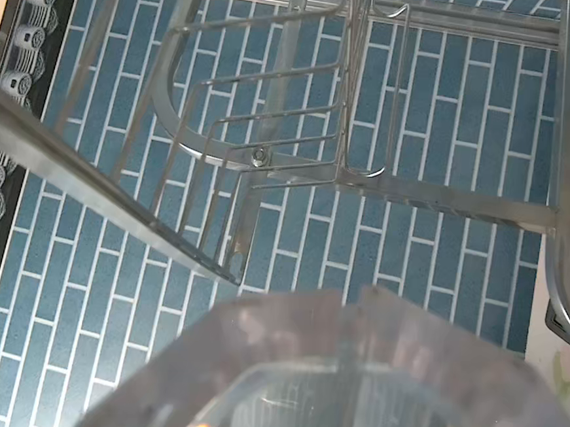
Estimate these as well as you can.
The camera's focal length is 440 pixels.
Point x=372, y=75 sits 70.9 cm from the camera.
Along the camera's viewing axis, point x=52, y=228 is 76.2 cm out.
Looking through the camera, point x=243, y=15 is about 75.0 cm away.
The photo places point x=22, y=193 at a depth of 77.4 cm.
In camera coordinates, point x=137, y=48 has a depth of 76.7 cm.
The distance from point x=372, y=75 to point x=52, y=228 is 58.4 cm.
